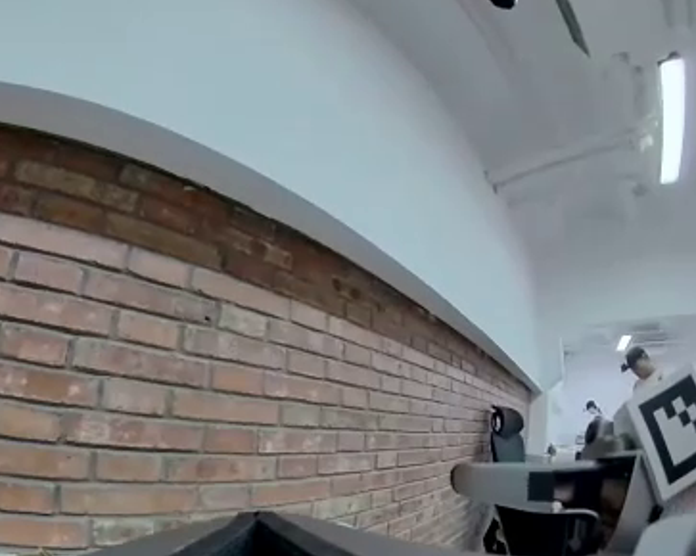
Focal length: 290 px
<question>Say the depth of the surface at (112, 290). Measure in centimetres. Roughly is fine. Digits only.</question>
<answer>36</answer>
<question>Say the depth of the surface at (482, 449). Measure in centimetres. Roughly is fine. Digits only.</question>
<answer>144</answer>
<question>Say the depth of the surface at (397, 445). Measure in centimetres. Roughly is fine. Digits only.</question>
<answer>83</answer>
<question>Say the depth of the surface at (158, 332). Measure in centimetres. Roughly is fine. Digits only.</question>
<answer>40</answer>
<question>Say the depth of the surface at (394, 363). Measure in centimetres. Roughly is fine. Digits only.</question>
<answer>91</answer>
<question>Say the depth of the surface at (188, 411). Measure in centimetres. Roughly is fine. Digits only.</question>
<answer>39</answer>
